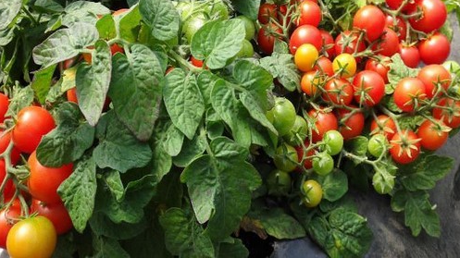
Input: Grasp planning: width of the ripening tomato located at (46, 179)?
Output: approximately 3.5 cm
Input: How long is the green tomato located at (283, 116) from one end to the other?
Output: approximately 2.9 cm
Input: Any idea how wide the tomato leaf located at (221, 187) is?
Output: approximately 5.0 cm
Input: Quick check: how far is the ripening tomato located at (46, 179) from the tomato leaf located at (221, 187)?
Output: approximately 11.1 cm
